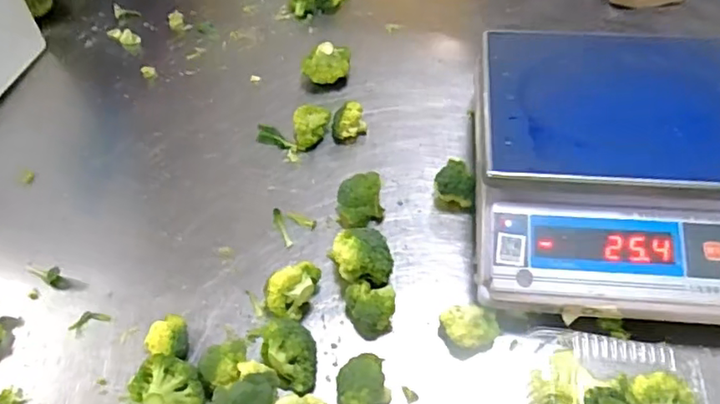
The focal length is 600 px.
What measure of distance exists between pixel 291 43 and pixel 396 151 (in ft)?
0.77

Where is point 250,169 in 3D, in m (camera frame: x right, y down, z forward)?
(-0.125, -0.037, 0.687)

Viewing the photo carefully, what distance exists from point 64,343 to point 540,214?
17.98 inches

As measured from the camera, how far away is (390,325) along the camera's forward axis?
0.57 meters

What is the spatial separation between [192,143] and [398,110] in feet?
0.83

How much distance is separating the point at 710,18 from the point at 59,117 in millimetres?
863

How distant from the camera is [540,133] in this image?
559 mm

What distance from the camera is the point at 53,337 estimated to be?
1.866 ft

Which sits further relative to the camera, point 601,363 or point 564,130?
point 564,130

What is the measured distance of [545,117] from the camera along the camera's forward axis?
1.858ft

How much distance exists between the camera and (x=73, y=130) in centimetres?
72.8

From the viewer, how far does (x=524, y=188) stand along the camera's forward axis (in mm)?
551

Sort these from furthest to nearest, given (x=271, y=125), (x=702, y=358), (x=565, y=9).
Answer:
(x=565, y=9) → (x=271, y=125) → (x=702, y=358)

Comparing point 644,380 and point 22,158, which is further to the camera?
point 22,158

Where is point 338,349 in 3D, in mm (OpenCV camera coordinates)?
(-20, 136, 560)

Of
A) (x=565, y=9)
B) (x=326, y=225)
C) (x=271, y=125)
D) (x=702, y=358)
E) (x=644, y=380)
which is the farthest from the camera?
(x=565, y=9)

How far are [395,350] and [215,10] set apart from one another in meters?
0.56

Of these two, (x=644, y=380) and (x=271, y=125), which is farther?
(x=271, y=125)

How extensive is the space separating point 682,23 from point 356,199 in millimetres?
544

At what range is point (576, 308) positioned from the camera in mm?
531

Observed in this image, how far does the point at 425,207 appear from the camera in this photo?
651 millimetres

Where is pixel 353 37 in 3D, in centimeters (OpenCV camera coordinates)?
(-0.8, -22.4, 82.0)

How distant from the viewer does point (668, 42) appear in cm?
59.5
